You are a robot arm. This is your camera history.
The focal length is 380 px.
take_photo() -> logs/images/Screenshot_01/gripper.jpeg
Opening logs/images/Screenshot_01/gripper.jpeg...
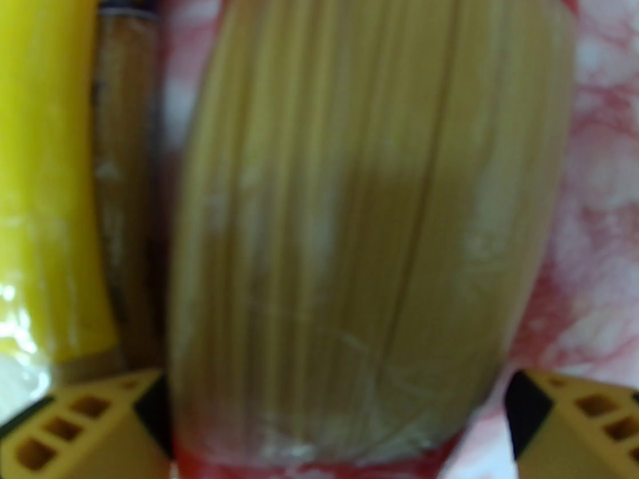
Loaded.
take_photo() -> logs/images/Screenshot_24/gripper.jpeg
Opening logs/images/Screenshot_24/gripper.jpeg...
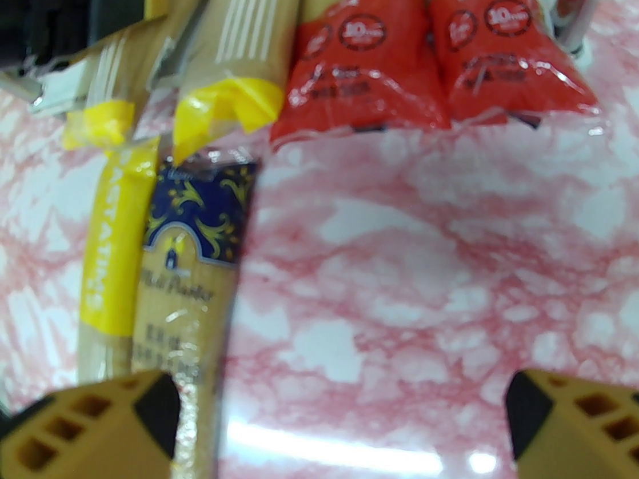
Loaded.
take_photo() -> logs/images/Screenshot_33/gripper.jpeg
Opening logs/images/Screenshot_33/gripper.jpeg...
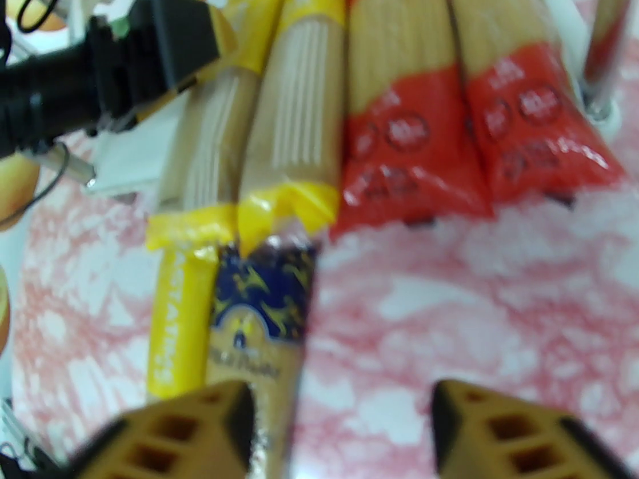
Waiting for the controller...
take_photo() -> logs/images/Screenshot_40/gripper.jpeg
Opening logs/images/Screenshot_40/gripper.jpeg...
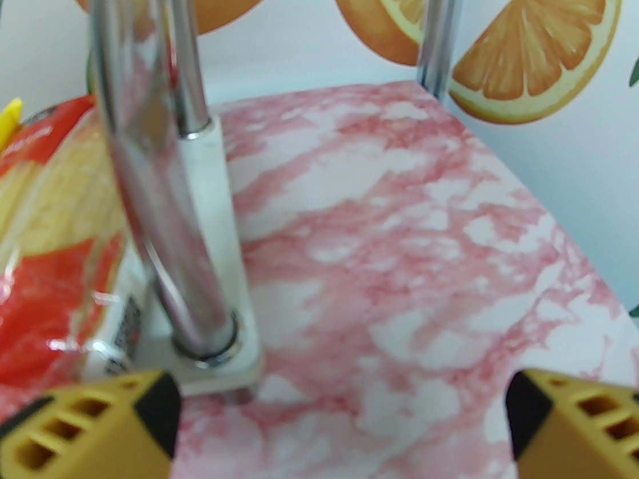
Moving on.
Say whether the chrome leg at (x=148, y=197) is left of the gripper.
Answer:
yep
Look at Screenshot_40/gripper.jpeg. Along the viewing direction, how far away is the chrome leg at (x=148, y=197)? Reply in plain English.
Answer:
Maybe 7.6 cm.
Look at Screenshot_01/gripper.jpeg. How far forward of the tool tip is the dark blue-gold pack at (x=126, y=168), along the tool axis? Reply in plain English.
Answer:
Close to 2.5 cm.
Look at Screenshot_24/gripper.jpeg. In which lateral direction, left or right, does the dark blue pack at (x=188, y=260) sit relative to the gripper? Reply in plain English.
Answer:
Left, that's it.
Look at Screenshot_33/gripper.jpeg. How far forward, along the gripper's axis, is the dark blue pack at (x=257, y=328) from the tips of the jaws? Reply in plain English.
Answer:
The dark blue pack at (x=257, y=328): 13.4 cm.
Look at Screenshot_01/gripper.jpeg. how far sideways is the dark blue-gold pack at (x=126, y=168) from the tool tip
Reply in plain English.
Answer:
Approximately 5.9 cm left.
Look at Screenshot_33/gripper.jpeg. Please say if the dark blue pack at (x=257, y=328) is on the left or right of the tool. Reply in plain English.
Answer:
Left, as far as I can tell.
